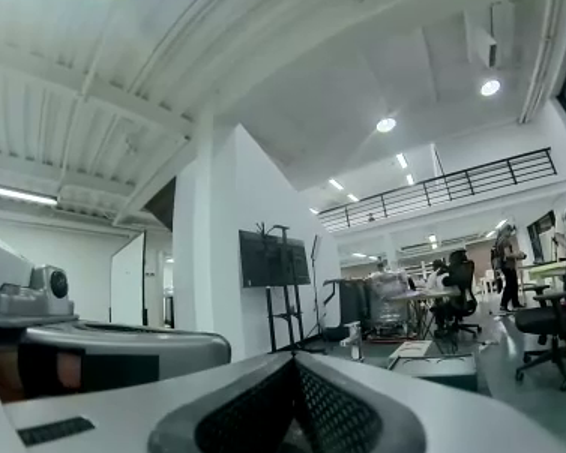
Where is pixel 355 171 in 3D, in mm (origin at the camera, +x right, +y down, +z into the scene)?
(2479, -1927, 7549)

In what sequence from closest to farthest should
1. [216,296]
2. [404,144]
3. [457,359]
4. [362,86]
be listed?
[457,359] < [216,296] < [362,86] < [404,144]

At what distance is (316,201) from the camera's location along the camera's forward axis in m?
8.356

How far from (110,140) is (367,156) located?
6.396 metres

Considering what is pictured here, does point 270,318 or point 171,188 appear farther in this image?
point 171,188

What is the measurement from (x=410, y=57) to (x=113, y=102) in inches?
215.14

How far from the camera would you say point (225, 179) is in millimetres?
1653

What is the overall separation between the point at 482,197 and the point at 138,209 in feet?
22.654

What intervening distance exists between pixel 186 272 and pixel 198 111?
145.5cm

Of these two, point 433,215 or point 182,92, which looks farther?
point 433,215

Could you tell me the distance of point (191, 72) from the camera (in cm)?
153.0

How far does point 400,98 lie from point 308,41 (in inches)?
201.77

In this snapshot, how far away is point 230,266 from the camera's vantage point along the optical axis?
1.492 metres

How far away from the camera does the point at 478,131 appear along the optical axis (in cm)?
473.6

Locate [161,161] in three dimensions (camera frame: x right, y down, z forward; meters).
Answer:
(-1.286, -0.701, 2.232)

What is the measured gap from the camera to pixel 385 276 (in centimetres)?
292.5

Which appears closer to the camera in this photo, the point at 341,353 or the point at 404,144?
the point at 341,353

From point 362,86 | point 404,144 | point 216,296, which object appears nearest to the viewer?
point 216,296

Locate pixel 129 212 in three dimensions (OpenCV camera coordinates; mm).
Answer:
(-2314, -242, 3102)

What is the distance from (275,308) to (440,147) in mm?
6329

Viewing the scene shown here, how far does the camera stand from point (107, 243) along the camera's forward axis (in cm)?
347.3

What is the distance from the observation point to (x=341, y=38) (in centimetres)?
119.9

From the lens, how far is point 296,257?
303.0cm
